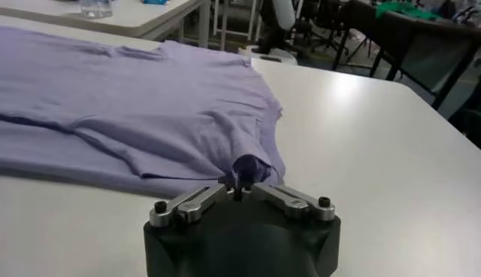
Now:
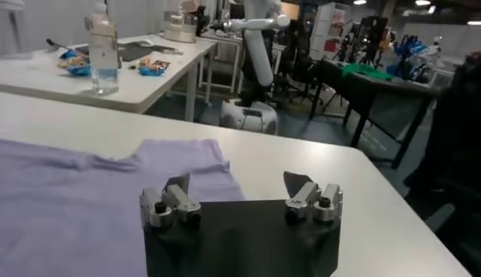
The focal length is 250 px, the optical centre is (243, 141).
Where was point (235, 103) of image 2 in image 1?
[252, 50]
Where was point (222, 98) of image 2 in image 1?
[238, 45]
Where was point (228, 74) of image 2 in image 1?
[245, 21]
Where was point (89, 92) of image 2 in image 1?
[78, 15]
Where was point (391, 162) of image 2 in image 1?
hidden
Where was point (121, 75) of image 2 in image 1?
[116, 2]
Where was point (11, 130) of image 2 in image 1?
out of view
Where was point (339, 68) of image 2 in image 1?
[372, 7]
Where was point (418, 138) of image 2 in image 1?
[454, 91]
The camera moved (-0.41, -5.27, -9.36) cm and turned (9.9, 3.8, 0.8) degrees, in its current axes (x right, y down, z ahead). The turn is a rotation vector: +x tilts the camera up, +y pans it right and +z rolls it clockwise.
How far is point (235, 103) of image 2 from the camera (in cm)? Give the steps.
Match in image 1: (252, 50)
Lens distortion: small
Without the rotation = (252, 50) rotated by (-9.9, -3.8, -0.8) degrees = (234, 96)
Shift in y = 96 - 103 = -7 px, too small to triangulate
Depth by eye ≈ 250.6 cm
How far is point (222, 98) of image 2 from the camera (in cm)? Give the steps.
Match in image 1: (238, 45)
Lens distortion: small
Without the rotation = (238, 45) rotated by (-9.9, -3.8, -0.8) degrees = (221, 92)
Shift in y = 92 - 98 = -6 px, too small to triangulate
Depth by eye ≈ 352.1 cm
